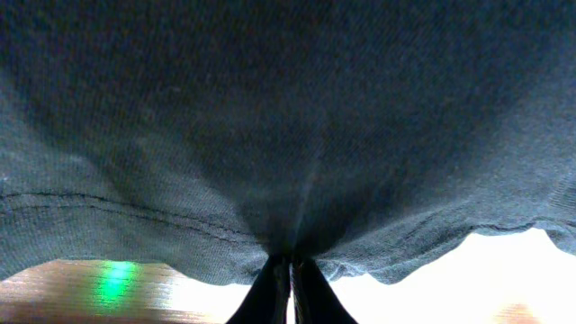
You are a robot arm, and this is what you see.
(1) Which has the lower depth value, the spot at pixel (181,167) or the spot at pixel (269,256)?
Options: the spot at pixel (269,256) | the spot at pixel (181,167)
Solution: the spot at pixel (181,167)
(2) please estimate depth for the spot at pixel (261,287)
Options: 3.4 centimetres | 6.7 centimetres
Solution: 6.7 centimetres
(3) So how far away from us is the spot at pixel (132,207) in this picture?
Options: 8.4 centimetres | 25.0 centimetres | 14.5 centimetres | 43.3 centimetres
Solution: 8.4 centimetres
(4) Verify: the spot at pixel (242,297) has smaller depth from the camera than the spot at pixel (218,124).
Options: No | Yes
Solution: No
